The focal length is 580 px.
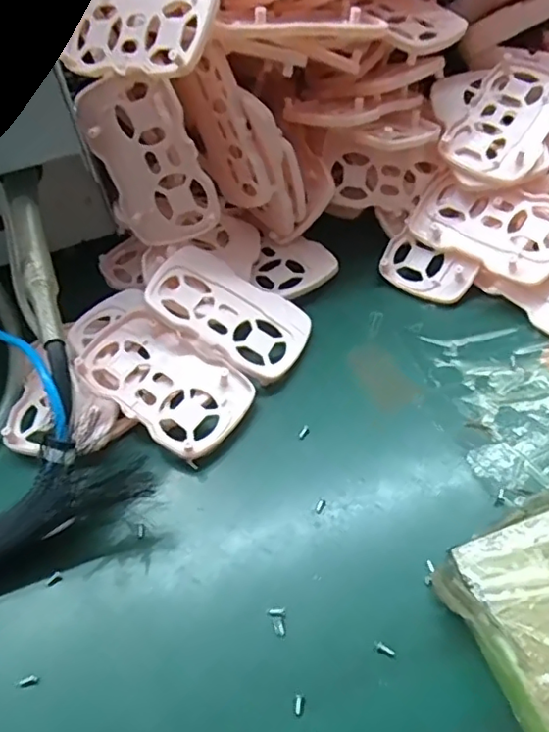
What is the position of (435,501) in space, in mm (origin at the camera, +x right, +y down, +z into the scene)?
(72, 61, 260)

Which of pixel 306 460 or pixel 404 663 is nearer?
pixel 404 663

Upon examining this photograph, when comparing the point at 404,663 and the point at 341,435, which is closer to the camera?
the point at 404,663

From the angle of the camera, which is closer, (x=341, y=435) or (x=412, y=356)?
(x=341, y=435)

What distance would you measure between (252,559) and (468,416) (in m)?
0.127

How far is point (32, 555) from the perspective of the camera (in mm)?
257

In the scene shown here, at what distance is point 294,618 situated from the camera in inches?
9.13

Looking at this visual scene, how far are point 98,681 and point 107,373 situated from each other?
142mm

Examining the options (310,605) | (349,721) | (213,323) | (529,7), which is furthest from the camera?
(529,7)

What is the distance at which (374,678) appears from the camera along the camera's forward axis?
0.707ft

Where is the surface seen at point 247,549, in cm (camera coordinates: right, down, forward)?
(-1.2, 8.0, 25.2)

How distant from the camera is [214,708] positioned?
0.214 metres

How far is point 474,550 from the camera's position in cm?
22.1

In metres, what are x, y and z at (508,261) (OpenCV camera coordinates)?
(0.131, -0.058, 0.323)

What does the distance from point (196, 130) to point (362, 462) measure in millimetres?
215

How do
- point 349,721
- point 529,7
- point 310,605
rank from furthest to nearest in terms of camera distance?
point 529,7 → point 310,605 → point 349,721

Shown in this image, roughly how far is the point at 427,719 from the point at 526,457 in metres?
0.125

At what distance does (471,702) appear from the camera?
0.205 metres

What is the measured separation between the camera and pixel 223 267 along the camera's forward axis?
12.93 inches

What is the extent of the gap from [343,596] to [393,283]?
189 millimetres

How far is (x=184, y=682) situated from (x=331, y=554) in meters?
0.076

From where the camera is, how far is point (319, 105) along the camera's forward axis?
36.1 cm

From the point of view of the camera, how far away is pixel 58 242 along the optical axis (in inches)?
14.66
